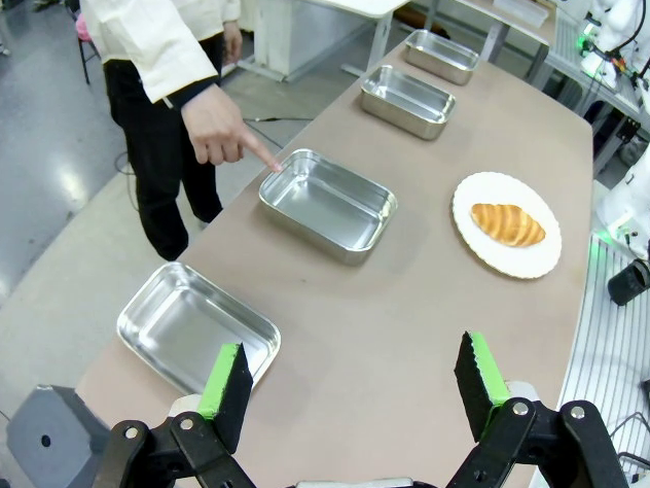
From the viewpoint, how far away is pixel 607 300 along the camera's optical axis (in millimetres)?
734

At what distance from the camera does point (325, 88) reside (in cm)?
217.0

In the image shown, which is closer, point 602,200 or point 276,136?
point 602,200

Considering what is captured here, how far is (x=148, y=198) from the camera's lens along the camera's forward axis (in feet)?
3.510

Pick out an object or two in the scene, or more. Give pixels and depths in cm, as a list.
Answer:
- container (327, 203): 59.5 cm

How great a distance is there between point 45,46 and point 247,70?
2.143m

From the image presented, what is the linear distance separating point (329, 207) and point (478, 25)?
10.676 feet

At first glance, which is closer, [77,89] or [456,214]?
[456,214]

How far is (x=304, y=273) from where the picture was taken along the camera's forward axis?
527 mm

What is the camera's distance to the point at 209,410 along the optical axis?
104 millimetres

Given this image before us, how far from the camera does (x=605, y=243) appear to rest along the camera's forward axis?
81.1cm

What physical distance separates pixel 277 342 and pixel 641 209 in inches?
38.34

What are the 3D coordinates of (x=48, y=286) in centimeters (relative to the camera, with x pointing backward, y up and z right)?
(-135.6, -18.8, -125.0)

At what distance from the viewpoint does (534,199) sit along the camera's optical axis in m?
0.642

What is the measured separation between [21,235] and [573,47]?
3035mm

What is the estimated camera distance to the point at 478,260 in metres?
0.569

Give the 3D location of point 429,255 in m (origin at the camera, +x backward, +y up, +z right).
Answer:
(-0.564, -0.018, 0.162)

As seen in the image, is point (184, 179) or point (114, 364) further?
point (184, 179)
